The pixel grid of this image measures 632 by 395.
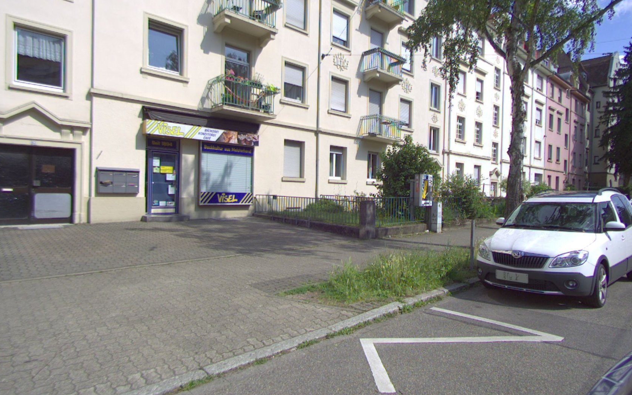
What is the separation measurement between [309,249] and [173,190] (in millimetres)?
6666

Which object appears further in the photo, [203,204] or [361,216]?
[203,204]

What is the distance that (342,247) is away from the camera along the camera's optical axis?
9279 mm

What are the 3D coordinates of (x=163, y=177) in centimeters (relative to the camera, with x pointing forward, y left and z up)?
(1295, 530, 65)

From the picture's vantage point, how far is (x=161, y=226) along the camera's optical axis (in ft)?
37.2

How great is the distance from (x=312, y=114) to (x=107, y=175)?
900cm

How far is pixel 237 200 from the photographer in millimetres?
14413

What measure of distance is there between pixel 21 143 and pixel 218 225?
575cm

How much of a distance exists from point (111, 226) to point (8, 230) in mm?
2326

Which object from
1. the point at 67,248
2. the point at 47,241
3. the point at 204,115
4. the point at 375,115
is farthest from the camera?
the point at 375,115

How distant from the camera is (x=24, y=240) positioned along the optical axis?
27.4 ft

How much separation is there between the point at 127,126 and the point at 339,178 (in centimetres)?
1007

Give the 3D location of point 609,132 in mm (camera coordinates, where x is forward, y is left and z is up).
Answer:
(49904, -38788, 8266)

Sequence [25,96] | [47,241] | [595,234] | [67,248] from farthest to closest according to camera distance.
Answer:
1. [25,96]
2. [47,241]
3. [67,248]
4. [595,234]

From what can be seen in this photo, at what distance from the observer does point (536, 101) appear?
36.9 m

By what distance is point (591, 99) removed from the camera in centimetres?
4977

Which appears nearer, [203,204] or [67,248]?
[67,248]

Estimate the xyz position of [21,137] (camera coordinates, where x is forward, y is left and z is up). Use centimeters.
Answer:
(1014, 804, 158)

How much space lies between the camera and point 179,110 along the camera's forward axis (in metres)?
13.0

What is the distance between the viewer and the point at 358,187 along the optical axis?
1942cm

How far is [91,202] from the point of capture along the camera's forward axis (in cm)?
1123

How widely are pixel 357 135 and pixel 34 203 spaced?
13.6m

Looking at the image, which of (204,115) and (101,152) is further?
(204,115)
